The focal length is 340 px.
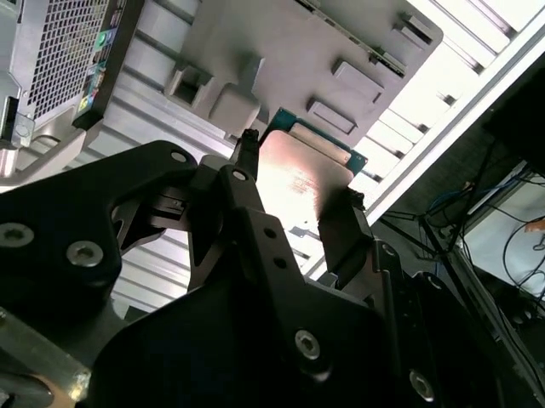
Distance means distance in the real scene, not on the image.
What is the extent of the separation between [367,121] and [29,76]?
1.022ft

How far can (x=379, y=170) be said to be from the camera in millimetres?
423

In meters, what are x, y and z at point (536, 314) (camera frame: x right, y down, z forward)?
(1.356, 0.575, 1.704)

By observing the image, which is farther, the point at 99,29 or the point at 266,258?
the point at 99,29

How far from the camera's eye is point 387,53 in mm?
317

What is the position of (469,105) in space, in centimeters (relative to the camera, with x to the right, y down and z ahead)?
(22.2, -10.8, 37.5)

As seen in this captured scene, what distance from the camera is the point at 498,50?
34.2cm

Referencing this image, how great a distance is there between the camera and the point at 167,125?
39.7cm

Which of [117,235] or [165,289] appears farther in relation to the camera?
[165,289]

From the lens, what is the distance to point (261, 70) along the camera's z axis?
35.3 centimetres

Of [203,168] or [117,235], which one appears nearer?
[117,235]

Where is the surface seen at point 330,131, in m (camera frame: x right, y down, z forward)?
(0.068, -0.082, 0.387)

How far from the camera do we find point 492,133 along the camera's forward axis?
1214 mm

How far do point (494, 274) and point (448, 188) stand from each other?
18.20 inches

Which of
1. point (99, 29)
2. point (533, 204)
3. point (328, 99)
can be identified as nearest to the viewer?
point (99, 29)

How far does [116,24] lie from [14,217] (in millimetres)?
319

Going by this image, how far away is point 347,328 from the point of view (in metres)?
0.08

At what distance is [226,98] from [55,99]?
155mm

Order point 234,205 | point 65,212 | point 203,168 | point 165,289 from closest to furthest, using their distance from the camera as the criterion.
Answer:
point 65,212
point 234,205
point 203,168
point 165,289

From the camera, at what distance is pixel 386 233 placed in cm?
156.1

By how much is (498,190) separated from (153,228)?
4.349 feet

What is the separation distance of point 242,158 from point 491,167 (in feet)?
4.82

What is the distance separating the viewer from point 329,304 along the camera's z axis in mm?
82
